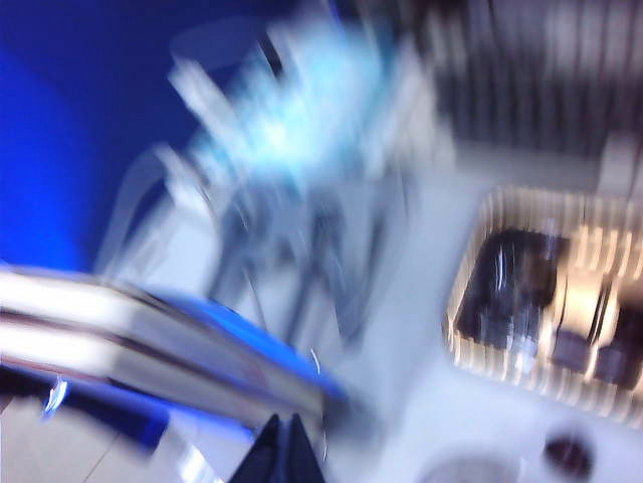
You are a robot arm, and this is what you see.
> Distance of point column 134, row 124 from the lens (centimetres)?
Around 58.1 centimetres
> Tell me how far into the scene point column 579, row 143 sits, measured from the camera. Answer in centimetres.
Around 36.2 centimetres
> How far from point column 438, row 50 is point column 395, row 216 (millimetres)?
Around 172 millimetres
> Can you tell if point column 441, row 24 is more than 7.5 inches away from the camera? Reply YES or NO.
YES
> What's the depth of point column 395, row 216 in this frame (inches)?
Around 18.4 inches
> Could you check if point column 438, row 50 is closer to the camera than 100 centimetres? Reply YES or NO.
YES
